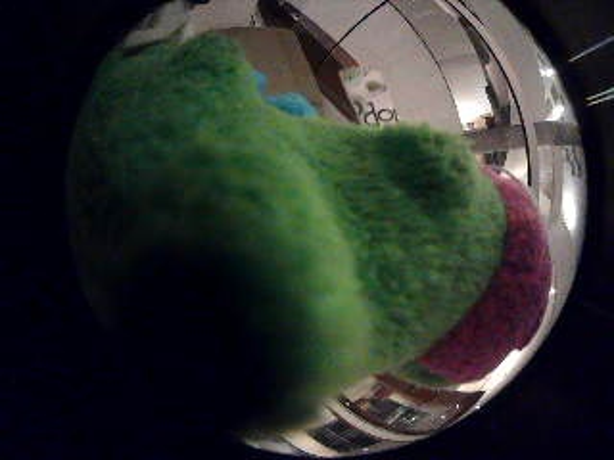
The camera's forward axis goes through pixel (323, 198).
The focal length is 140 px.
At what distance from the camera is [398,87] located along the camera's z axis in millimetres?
2504

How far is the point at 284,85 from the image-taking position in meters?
0.48

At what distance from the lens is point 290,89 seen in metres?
0.49

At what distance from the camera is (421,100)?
8.024ft

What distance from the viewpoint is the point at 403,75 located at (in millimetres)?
2237

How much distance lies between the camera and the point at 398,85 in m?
2.48
